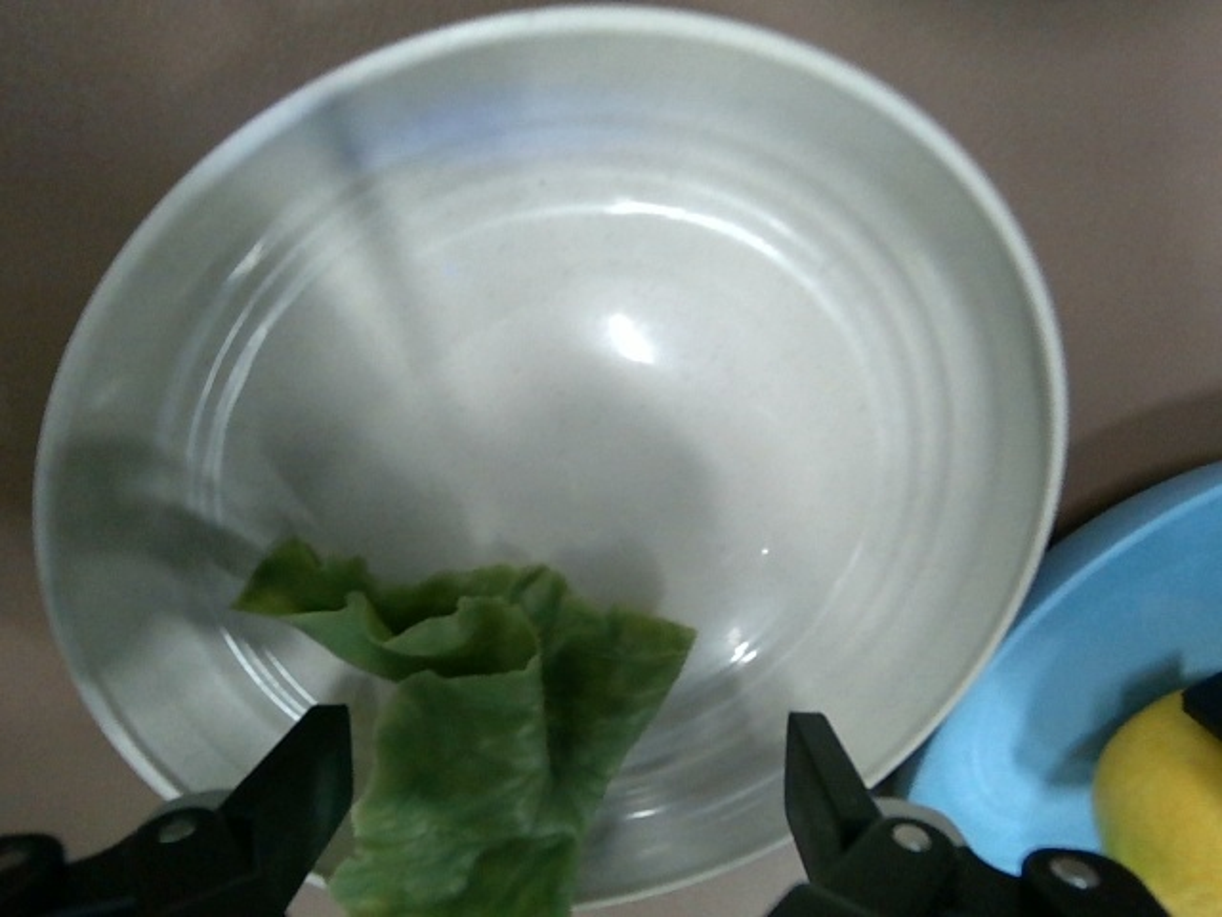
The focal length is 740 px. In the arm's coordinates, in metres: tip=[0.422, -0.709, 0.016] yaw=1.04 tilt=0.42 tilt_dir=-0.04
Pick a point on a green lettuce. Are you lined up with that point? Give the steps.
Green lettuce: at (499, 767)
Where the gripper would land: (563, 711)
Gap right in the image: about -0.016 m
Gap up in the image: about -0.001 m
Image right, in the arm's axes = (cos(yaw), sin(yaw)) = (cos(1.04), sin(1.04)) = (0.506, 0.862)
Image up, in the arm's axes = (-sin(yaw), cos(yaw)) = (-0.862, 0.506)
Move = gap right * image right + gap up * image up = -0.016 * (0.506, 0.862) + (-0.001) * (-0.862, 0.506) = (-0.007, -0.014) m
Target = tip + move = (0.422, -0.709) + (-0.007, -0.014) = (0.415, -0.723) m
Distance to move = sqrt((-0.007)^2 + (-0.014)^2) = 0.016 m
Lined up (within 0.02 m)? 0.016 < 0.02, so yes
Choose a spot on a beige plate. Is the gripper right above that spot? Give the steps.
Beige plate: at (575, 287)
Where the gripper would land: (563, 711)
Gap right in the image: about 0.009 m
Gap up in the image: about 0.097 m
Image right, in the arm's axes = (cos(yaw), sin(yaw)) = (cos(1.04), sin(1.04)) = (0.506, 0.862)
Image up, in the arm's axes = (-sin(yaw), cos(yaw)) = (-0.862, 0.506)
Move = gap right * image right + gap up * image up = 0.009 * (0.506, 0.862) + 0.097 * (-0.862, 0.506) = (-0.079, 0.057) m
Target = tip + move = (0.422, -0.709) + (-0.079, 0.057) = (0.343, -0.652) m
Distance to move = sqrt((-0.079)^2 + 0.057^2) = 0.097 m
Lined up (within 0.02 m)? 0.097 >= 0.02, so no
